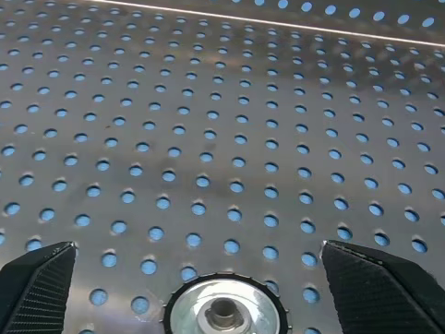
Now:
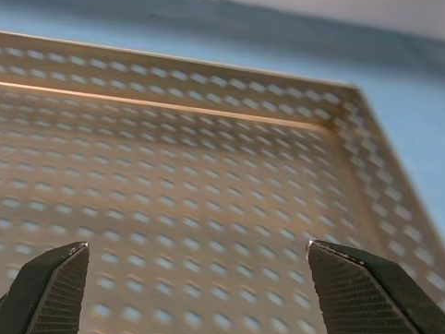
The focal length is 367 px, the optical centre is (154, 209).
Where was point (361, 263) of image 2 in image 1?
on the gripper
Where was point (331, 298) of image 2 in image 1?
on the gripper
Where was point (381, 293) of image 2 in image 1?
on the gripper
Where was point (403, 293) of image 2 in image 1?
on the gripper
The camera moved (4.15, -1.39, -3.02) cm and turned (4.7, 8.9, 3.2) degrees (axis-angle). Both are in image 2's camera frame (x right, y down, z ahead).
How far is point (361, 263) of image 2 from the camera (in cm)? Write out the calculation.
Same point in image 1: it moves with the camera, so can't triangulate
Estimated depth ≈ 7.9 cm
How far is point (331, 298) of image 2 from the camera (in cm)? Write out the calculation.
Same point in image 1: it moves with the camera, so can't triangulate
Estimated depth ≈ 9.0 cm
